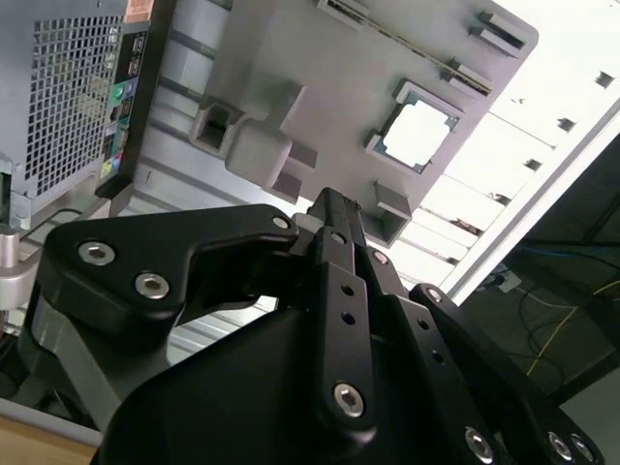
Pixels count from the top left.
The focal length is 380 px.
Question: Out of pixel column 537, row 259 and pixel column 489, row 229, which is closer in?
Answer: Pixel column 489, row 229 is the nearer one.

Question: What is the true 3D distance from pixel column 545, row 79 to pixel column 489, row 229?
Answer: About 0.140 meters, straight-line.

Question: Between pixel column 618, row 354 and pixel column 545, row 79, which is nearer the lens?
Answer: That's pixel column 545, row 79.

Question: Quick one: depth of pixel column 490, row 233?
Answer: It's roughly 0.378 meters from the lens.

Question: What's the distance from my viewpoint to pixel column 520, row 126?
Answer: I'd say 0.324 meters.

Question: How far away does pixel column 396, row 140 sit from the point where this was shot?
Answer: That's 0.318 meters.

